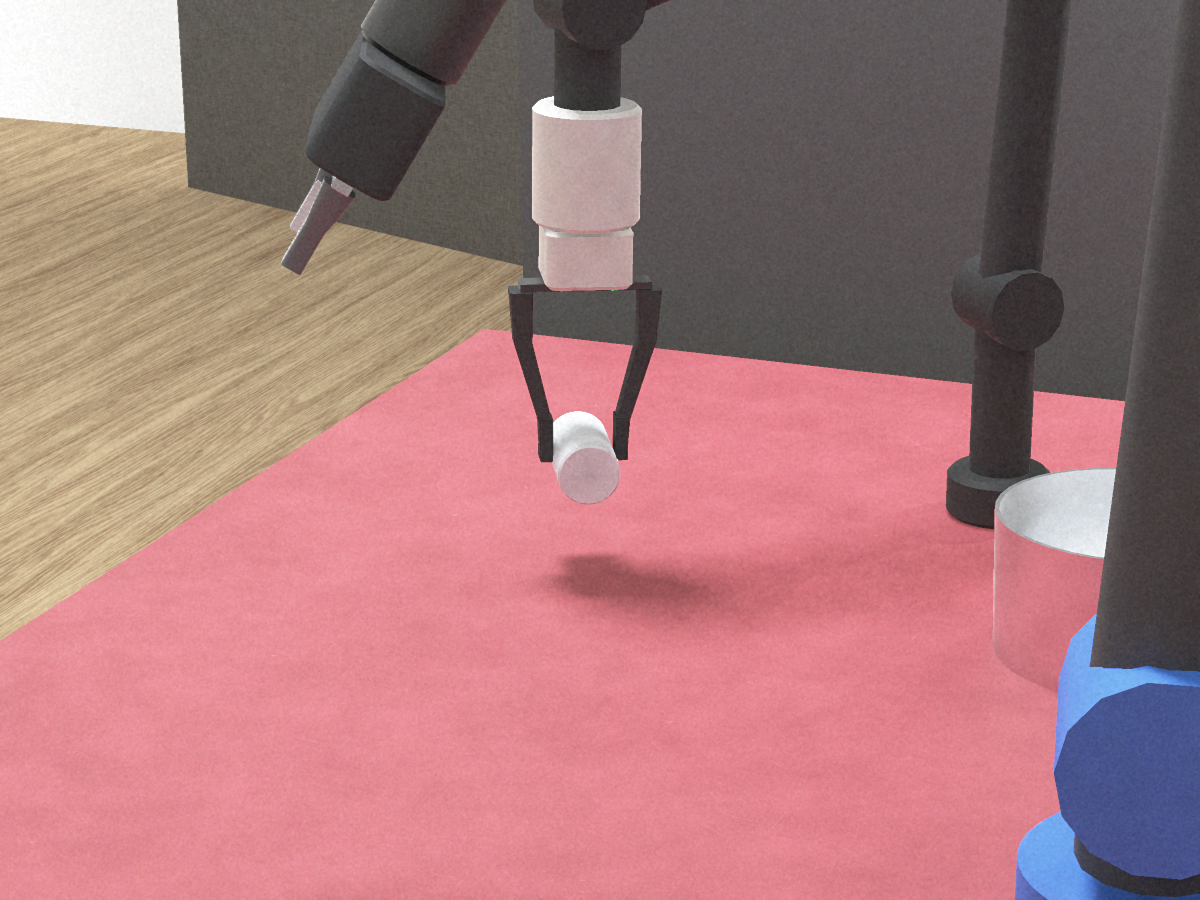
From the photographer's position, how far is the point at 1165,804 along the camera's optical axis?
1293mm

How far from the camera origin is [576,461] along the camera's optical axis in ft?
5.820

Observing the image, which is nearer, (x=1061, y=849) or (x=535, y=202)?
(x=1061, y=849)

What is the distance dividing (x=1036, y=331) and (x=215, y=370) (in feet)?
11.596

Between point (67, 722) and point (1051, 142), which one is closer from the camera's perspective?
point (67, 722)

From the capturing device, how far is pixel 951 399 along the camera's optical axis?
2.196 metres

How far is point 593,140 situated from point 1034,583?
15.80 inches

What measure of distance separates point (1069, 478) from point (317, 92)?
15.451 feet

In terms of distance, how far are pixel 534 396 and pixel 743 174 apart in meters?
0.654

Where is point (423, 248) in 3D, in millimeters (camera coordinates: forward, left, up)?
(6107, 410, 469)

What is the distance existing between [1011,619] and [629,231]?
1.171ft

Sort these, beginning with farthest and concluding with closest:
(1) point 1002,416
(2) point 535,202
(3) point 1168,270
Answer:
1. (1) point 1002,416
2. (2) point 535,202
3. (3) point 1168,270

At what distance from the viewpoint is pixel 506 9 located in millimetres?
5785

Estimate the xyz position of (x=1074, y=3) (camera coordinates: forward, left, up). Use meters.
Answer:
(2.217, -0.401, 0.377)

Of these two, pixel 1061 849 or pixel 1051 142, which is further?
pixel 1051 142

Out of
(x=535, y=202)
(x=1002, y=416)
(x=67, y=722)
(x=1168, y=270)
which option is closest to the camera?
(x=1168, y=270)

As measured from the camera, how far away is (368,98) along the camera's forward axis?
49.53 inches

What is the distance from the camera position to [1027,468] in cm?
191.9

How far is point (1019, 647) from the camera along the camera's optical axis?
1663mm

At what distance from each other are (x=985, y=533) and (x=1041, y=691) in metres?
0.273

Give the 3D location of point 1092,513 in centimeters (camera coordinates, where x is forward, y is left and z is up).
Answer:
(176.2, -33.0, -4.3)

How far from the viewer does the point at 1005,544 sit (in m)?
1.658

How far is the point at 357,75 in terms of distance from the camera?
4.129 ft
